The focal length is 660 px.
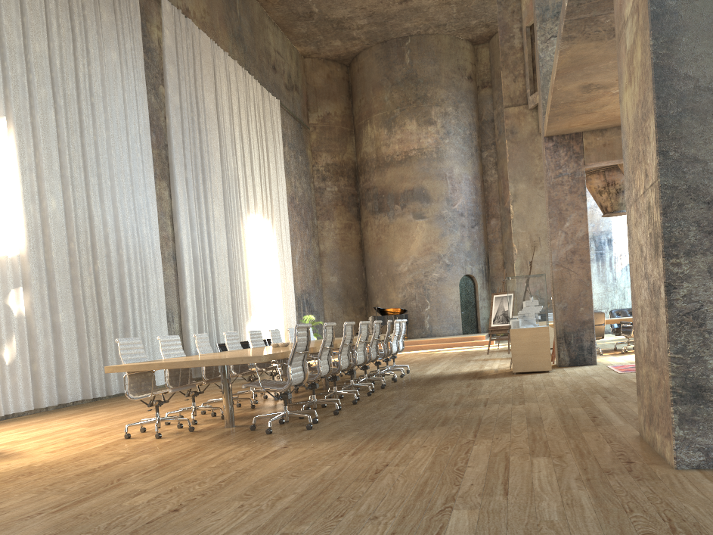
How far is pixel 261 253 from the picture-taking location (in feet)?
64.8

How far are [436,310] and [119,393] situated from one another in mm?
14907

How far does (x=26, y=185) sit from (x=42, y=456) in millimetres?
5968

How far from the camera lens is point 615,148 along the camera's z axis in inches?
442

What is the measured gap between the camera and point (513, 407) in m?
6.71

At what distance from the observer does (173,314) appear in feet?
48.1

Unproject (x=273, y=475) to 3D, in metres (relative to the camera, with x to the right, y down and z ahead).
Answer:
(-0.56, 1.38, 4.30)

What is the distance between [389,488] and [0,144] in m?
8.89

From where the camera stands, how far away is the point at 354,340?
31.5 feet

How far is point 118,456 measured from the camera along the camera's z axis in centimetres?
551

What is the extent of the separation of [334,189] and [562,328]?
1697cm

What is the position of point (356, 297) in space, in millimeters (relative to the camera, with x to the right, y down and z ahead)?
(-1, 1241, 27113)

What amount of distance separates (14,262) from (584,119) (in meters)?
8.89

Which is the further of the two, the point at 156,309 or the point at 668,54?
the point at 156,309

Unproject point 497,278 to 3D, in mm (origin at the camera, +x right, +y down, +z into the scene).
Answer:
(5599, 472, 26585)

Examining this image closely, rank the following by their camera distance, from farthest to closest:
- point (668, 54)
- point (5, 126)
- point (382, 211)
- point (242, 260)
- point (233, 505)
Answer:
point (382, 211) > point (242, 260) > point (5, 126) > point (668, 54) > point (233, 505)

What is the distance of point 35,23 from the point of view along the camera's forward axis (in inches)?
443

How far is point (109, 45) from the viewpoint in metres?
13.3

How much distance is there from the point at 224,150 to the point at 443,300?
1073 cm

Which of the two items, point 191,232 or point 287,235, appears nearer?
point 191,232

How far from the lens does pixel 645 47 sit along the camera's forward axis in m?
4.02

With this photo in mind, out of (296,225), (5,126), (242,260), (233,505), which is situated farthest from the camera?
(296,225)

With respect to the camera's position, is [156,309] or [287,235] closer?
[156,309]
